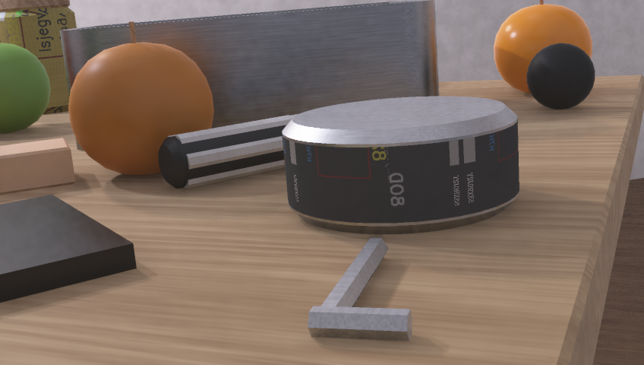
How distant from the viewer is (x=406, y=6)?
0.47 m

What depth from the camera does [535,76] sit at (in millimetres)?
475

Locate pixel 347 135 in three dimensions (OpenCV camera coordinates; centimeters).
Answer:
(0.8, -1.5, 25.8)

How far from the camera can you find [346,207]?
0.26 m

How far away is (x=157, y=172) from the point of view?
38.7cm

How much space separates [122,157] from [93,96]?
3.0 cm

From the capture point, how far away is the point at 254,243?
0.26m

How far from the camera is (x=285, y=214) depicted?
298 millimetres

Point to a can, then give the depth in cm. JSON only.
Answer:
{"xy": [402, 163], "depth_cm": 25.2}

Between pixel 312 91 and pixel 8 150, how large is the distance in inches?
6.96

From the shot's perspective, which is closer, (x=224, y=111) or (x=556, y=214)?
(x=556, y=214)

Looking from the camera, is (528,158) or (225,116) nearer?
(528,158)

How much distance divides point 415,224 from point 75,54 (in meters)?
0.28

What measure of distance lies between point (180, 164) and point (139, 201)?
2.3 cm

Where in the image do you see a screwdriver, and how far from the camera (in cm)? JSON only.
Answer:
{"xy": [222, 152], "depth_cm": 34.9}

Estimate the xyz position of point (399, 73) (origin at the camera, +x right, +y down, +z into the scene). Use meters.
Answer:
(0.047, -0.066, 0.482)

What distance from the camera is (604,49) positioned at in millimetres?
3658

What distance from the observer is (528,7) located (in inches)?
21.60

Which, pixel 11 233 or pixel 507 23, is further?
pixel 507 23
